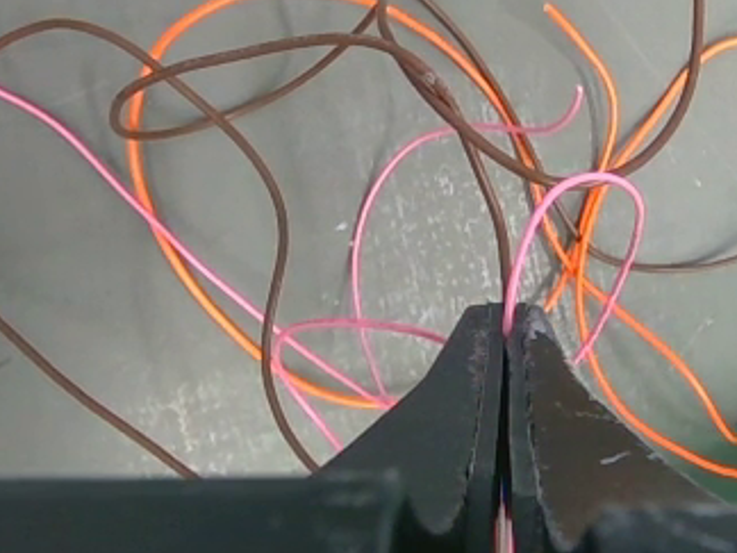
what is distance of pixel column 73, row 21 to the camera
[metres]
approx. 0.199 m
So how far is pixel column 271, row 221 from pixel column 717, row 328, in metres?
approx. 0.144 m
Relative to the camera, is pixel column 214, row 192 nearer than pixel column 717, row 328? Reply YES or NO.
YES
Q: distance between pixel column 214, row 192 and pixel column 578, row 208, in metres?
approx. 0.100 m
